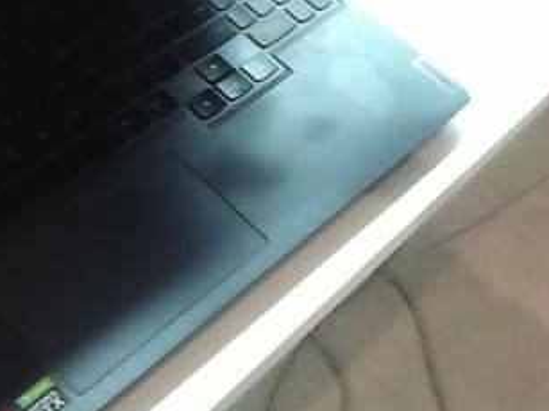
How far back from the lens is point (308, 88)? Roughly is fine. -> Estimated at 471 mm.
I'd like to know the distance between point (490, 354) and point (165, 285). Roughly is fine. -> The distance is about 966 mm.
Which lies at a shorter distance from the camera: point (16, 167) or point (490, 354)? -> point (16, 167)
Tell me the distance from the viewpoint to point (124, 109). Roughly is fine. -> The depth is 450 mm.
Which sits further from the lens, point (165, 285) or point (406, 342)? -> Point (406, 342) sits farther back.
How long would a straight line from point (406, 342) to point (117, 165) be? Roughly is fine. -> It's about 902 mm.
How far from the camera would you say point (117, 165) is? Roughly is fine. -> 430 mm from the camera.
